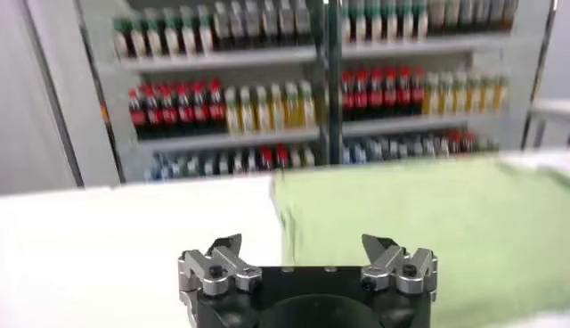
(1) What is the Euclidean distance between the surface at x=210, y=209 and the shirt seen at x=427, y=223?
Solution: 29.5 centimetres
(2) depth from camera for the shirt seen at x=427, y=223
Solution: 36.3 centimetres
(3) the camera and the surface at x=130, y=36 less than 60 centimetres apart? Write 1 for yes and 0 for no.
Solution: 0
